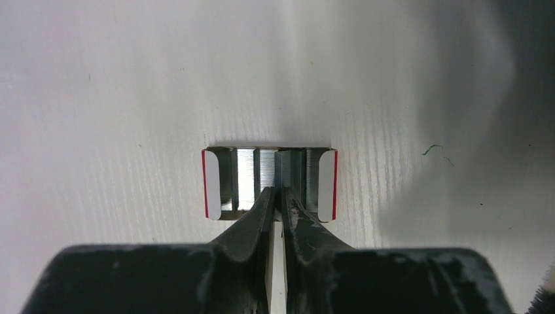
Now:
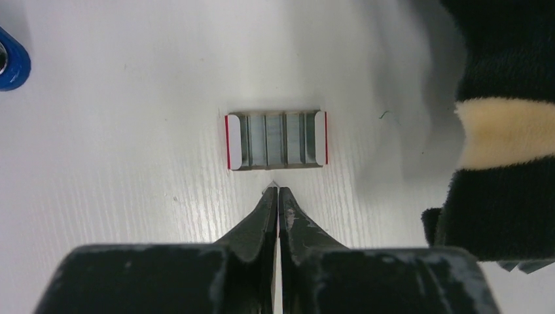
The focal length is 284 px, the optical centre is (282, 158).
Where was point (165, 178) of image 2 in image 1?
[143, 215]
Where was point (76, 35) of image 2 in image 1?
[29, 37]
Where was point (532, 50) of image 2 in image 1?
out of view
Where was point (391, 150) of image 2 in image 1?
[435, 198]
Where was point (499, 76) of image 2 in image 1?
out of view
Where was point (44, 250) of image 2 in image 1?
[18, 283]
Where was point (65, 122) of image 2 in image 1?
[27, 145]
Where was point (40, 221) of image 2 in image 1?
[12, 253]
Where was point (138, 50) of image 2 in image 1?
[103, 56]
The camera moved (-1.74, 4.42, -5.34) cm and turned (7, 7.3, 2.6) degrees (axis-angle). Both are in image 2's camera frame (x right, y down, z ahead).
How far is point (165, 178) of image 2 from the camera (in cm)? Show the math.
In image 1: (143, 215)
Lens distortion: small
With the camera's turn undone = (143, 215) rotated by (-7, -7.3, -2.6) degrees = (93, 266)
Shift in y = 266 - 178 = 88 px
Pixels from centre = 266 - 158 = 108 px
Depth = (focal length * move down - pixels from centre * move ahead) / shift = (284 * 4.42 - 108 * (-5.34)) / 88 = (1255.28 - (-576.72)) / 88 = 1832 / 88 = 20.8 cm
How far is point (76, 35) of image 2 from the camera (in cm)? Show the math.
In image 1: (29, 37)
Lens distortion: small
With the camera's turn undone = (29, 37) rotated by (-7, -7.3, -2.6) degrees = (-36, 76)
Shift in x = -36 - 76 = -112 px
Pixels from centre = -36 - 282 = -318 px
Depth = (focal length * move right - pixels from centre * move ahead) / shift = (284 * (-1.74) - (-318) * (-5.34)) / (-112) = (-494.16 - 1698.12) / (-112) = -2192.28 / (-112) = 19.6 cm
